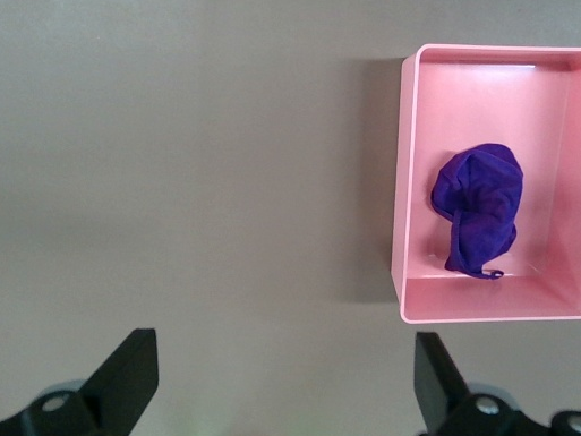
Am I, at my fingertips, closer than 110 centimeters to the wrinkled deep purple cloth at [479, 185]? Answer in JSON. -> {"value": true}
